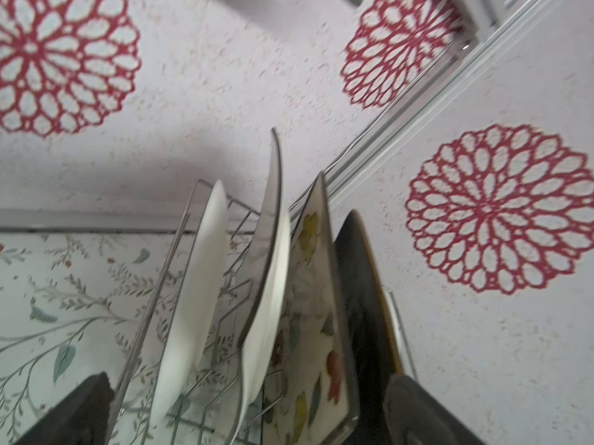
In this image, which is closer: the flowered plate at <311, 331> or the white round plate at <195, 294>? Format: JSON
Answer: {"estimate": "white round plate"}
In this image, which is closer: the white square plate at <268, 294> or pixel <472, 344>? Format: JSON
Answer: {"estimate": "white square plate at <268, 294>"}
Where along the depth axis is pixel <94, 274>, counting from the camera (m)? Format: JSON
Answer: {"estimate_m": 0.309}
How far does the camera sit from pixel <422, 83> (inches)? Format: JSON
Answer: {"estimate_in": 18.7}
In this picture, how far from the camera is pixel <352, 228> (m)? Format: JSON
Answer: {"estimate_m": 0.319}
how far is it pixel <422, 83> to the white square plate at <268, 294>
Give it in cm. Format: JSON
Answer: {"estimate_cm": 43.4}
